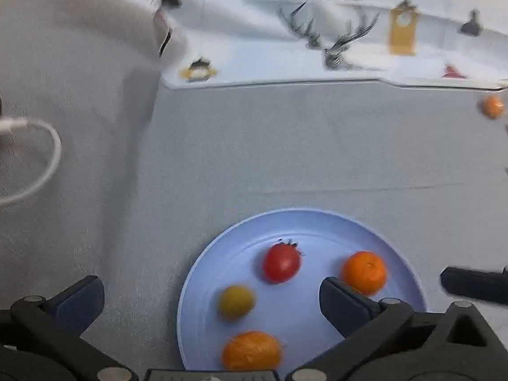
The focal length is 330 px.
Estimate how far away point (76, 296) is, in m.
0.112
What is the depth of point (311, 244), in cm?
28.4
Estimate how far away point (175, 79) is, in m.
0.479
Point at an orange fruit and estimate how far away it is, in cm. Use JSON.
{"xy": [249, 350], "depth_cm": 20.4}
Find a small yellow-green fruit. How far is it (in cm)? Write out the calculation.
Position in the image: (237, 300)
Edge pixels: (220, 314), (251, 289)
Size in pixels = √((251 − 220)² + (314 − 289)²) = 40 px
Real size ≈ 3.0 cm
Depth = focal length × real size / size in pixels = 330 × 3.0 / 40 = 24.8 cm
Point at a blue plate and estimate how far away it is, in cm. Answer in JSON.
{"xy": [286, 310], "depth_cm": 24.9}
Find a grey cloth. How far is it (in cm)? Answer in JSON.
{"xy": [160, 167], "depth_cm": 35.6}
